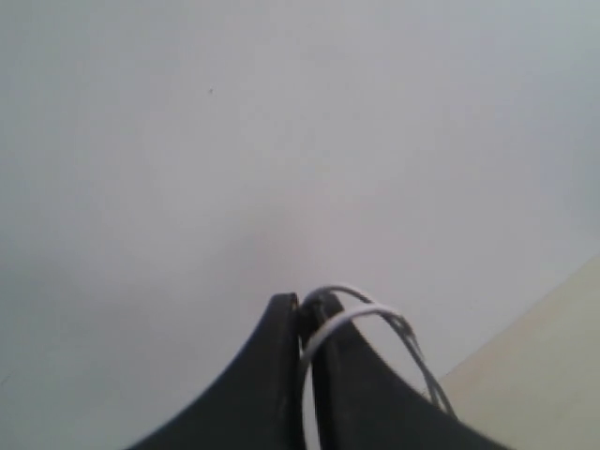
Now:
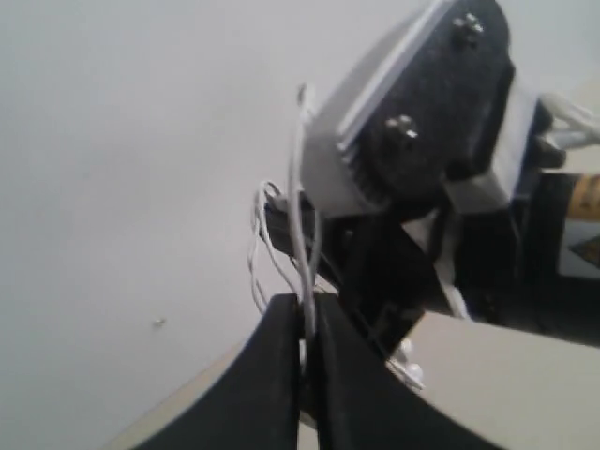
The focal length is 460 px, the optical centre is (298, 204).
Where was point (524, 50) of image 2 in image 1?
[545, 225]
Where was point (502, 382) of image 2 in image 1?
out of view
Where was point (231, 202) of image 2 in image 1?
hidden
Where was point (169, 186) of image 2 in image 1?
[168, 356]
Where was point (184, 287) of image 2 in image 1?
out of view
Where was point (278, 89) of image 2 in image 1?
[306, 252]
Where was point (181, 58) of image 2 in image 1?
[209, 217]
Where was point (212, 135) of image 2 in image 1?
[228, 299]
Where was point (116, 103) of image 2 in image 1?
[127, 262]
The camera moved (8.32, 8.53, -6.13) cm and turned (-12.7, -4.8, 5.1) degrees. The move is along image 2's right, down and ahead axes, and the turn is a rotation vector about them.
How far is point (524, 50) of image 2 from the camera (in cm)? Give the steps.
In image 1: (545, 225)
Lens distortion: small
Without the rotation = (545, 225) rotated by (12.7, 4.8, -5.1) degrees = (599, 95)
Shift in x = 599 - 524 = 75 px
Pixels from centre = 599 - 298 = 301 px
Depth = (focal length × move right - pixels from centre × move ahead) / shift = (460 × 8.32 - 301 × (-6.13)) / 75 = (3827.2 - (-1845.13)) / 75 = 5672.33 / 75 = 75.6 cm
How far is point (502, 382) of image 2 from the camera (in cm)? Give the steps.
In image 1: out of view, so can't triangulate
Estimated depth ≈ 48.9 cm
